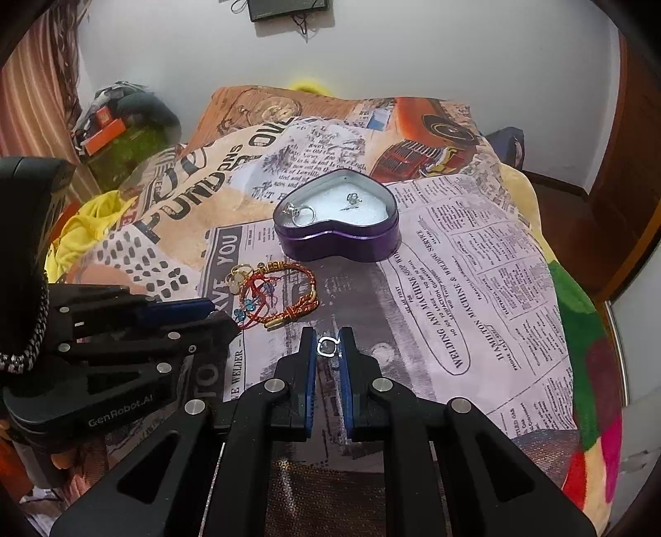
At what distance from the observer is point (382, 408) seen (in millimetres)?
70

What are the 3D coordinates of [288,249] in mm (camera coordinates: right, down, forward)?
(-27, -19, 204)

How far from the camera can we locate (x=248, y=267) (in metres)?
0.206

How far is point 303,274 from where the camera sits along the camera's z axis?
0.190 m

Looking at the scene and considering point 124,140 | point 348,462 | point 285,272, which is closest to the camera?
point 348,462

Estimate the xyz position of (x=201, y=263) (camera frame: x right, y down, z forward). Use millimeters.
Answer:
(-106, -9, 207)

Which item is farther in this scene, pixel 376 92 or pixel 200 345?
pixel 376 92

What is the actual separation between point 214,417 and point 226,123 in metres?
0.632

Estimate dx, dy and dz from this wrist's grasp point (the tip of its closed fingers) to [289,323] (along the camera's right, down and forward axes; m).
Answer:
(-0.021, -0.006, 0.028)

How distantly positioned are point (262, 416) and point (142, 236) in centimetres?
22.4

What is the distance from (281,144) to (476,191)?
0.797 feet

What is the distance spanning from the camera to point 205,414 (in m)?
0.061

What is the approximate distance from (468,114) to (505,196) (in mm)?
435

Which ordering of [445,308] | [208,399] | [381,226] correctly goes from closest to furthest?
[208,399] < [445,308] < [381,226]

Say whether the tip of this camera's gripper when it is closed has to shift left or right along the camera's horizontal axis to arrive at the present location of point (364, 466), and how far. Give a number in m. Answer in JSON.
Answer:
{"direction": "right", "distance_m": 0.018}

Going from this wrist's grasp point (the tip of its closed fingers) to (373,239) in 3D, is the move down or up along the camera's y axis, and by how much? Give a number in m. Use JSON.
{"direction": "up", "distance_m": 0.061}

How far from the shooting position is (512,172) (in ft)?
1.180

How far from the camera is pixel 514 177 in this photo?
0.347 metres

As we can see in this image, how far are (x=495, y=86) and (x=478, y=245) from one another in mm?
1425

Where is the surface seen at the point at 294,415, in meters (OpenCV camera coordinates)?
(-0.008, 0.043, 0.068)

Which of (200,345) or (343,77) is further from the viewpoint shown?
(343,77)

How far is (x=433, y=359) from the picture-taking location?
123 mm

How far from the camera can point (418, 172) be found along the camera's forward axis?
0.277 metres

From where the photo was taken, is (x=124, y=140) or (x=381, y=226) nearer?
(x=381, y=226)

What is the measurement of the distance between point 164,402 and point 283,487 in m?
0.065

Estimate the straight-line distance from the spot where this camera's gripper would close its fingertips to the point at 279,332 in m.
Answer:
0.036

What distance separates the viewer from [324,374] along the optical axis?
13.1cm
